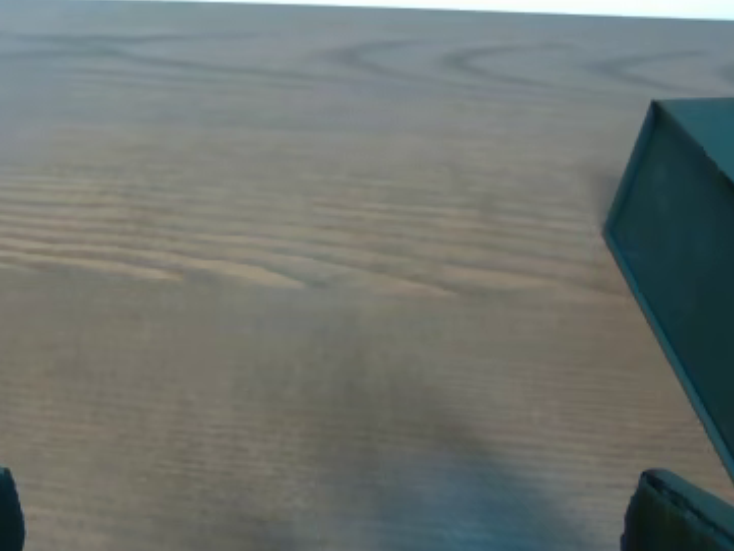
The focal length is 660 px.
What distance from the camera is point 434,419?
0.896ft

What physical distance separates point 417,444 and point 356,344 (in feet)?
0.18

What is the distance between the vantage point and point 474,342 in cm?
30.5

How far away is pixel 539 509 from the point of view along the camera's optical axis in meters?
0.25

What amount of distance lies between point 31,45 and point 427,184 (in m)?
0.35

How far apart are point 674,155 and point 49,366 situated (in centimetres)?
28.9

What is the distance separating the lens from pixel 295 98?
45.8 centimetres

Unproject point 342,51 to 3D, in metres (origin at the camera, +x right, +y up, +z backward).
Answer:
(-0.020, 0.175, -0.514)

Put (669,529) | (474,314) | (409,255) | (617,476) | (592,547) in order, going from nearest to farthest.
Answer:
(669,529) < (592,547) < (617,476) < (474,314) < (409,255)

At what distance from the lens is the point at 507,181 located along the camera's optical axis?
39.7cm

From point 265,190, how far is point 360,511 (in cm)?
20.1

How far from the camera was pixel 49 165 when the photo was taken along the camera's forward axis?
0.39 meters

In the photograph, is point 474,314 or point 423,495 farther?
point 474,314

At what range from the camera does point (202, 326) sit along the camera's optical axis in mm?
301

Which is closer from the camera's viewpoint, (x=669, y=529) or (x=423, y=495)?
(x=669, y=529)

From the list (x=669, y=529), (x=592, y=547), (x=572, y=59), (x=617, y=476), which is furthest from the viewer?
(x=572, y=59)

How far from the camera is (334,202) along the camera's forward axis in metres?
0.37

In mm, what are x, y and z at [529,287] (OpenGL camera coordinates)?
(79, -6, -333)

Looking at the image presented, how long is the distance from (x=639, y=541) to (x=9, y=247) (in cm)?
33.2

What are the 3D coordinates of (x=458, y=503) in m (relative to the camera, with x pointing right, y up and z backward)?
(0.033, -0.084, -0.247)

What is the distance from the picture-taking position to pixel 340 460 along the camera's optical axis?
0.26 metres

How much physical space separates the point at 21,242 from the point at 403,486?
0.771ft

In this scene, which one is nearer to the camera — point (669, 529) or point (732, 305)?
point (669, 529)
